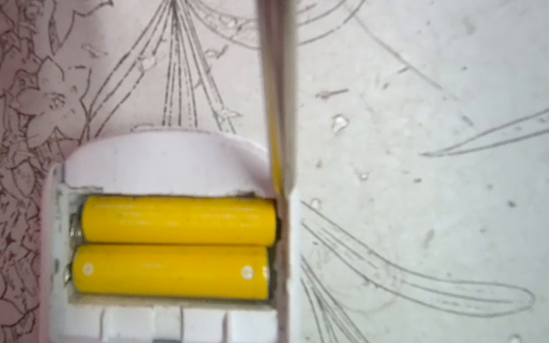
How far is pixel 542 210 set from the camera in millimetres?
113

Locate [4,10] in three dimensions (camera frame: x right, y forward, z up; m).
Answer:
(-0.072, 0.091, 0.041)

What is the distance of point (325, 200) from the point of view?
105mm

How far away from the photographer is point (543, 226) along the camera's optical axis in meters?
0.11

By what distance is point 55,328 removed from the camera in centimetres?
7.5

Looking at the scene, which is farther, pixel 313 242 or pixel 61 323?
pixel 313 242

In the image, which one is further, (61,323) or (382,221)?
(382,221)

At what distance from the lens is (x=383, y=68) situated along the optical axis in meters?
0.11

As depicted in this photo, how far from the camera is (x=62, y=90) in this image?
0.09 m

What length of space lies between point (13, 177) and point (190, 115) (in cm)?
4.9

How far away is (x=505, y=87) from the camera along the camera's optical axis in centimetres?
11.2

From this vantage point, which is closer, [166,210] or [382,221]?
[166,210]

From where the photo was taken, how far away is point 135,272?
0.262 ft

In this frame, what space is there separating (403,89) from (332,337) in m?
0.06

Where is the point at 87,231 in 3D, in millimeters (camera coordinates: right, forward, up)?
(-40, 78, -12)

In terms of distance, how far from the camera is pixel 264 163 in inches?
3.43

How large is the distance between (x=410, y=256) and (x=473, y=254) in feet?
0.05

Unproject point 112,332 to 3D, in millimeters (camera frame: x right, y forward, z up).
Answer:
(-34, 78, -32)

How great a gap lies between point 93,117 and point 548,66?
110mm

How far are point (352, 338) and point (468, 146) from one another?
5.1 cm

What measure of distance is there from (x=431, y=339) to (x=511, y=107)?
0.180 ft
